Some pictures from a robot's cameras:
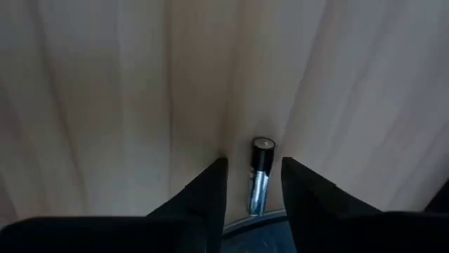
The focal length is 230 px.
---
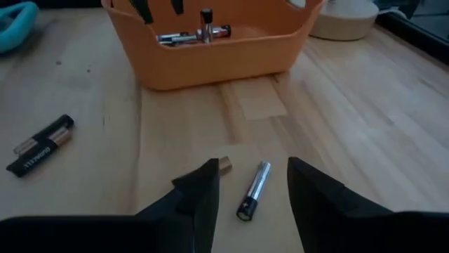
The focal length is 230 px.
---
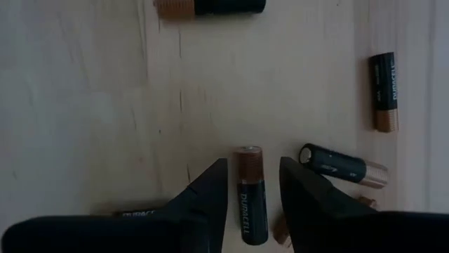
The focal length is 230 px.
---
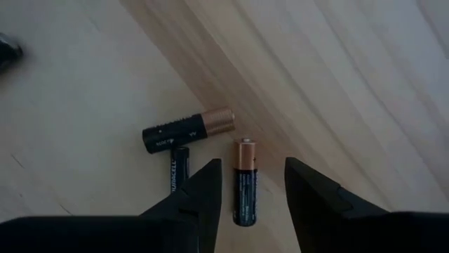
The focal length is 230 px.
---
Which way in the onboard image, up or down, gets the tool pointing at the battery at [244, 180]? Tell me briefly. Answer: Nudge it down.
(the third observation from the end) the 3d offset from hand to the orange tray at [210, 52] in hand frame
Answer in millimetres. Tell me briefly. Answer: The fingertips need to go 25 mm to the left, 47 mm up and 118 mm forward.
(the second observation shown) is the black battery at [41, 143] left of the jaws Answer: Yes.
